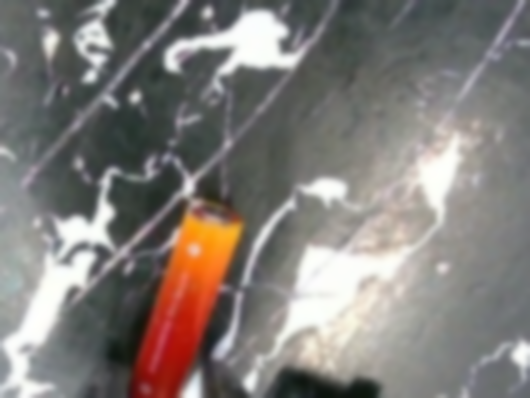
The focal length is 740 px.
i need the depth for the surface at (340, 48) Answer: approximately 5.0 inches
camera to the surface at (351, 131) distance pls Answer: approximately 5.2 inches
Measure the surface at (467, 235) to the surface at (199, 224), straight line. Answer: approximately 2.0 inches
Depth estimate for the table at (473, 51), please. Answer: approximately 5.1 inches
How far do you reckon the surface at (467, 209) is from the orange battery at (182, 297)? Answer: approximately 2.2 inches
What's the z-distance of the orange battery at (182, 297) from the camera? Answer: approximately 5.1 inches
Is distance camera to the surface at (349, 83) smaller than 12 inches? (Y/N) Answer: Y
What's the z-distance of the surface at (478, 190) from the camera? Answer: approximately 5.5 inches
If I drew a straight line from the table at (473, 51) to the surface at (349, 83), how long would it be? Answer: approximately 0.8 inches
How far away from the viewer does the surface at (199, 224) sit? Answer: approximately 5.0 inches
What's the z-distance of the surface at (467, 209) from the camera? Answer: approximately 5.5 inches
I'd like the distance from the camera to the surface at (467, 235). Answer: approximately 5.6 inches
